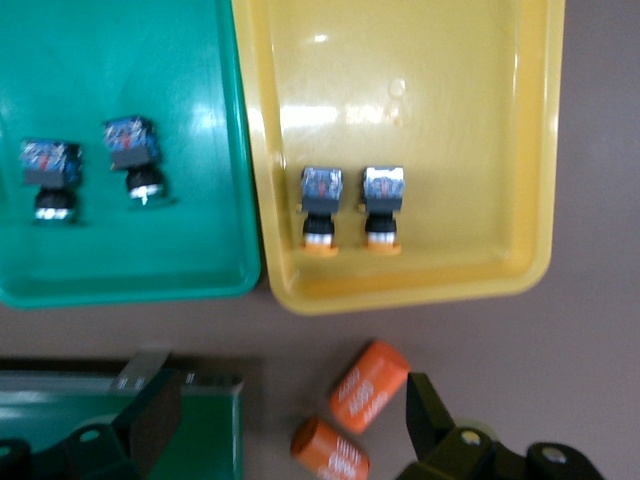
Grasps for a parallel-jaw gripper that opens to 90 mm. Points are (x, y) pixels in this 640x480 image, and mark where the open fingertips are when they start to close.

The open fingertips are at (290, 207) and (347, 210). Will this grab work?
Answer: Yes

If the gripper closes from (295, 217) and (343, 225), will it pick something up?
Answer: Yes

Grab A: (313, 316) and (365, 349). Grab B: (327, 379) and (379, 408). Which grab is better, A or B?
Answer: B

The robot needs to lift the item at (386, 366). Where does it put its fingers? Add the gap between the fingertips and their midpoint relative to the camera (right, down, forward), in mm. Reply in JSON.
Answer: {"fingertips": [[337, 360], [394, 396]], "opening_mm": 76, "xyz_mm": [46, 144, 406]}

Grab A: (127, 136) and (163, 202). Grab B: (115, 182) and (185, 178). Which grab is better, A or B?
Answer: B

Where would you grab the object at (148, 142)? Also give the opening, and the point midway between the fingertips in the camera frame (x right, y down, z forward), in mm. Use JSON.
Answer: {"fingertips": [[94, 150], [187, 174]], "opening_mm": 85, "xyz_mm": [-164, -72, 349]}

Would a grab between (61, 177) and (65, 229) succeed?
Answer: No

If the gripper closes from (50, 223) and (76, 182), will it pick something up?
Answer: No

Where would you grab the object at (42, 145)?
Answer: [[20, 185], [104, 174]]

